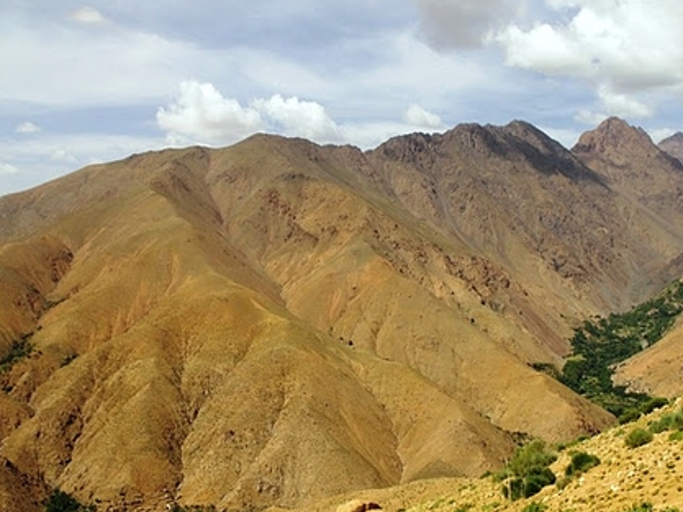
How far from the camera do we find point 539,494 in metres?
21.4

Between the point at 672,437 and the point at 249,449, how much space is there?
217ft

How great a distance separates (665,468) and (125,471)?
70050mm

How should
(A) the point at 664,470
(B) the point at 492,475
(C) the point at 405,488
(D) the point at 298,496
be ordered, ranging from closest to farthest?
(A) the point at 664,470
(B) the point at 492,475
(C) the point at 405,488
(D) the point at 298,496

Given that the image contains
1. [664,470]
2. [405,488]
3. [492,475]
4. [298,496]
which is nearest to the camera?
[664,470]

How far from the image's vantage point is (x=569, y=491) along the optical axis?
65.3 ft

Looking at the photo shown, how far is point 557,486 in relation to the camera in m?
20.9

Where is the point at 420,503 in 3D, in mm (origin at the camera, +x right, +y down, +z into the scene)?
(3955, 12394, 32911)

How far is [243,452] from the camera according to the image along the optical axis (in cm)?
8007

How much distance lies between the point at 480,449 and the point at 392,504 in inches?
1784

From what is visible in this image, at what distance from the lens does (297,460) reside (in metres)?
75.8

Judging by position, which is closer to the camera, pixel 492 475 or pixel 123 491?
pixel 492 475

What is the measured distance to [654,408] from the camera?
2903 cm

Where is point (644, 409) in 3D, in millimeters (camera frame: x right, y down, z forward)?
(13768, 7001, 29124)

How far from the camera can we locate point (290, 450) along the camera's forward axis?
253 ft

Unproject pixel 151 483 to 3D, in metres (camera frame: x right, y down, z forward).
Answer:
(-20.99, 25.42, 75.96)

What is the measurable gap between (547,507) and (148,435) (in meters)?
68.7

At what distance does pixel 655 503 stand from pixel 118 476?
7107 centimetres

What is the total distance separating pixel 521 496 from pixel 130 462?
64.9 m

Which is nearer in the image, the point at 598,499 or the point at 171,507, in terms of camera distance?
the point at 598,499

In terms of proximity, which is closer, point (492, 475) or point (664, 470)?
point (664, 470)

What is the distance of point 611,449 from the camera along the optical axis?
22.6 metres

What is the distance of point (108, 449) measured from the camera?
7985 cm
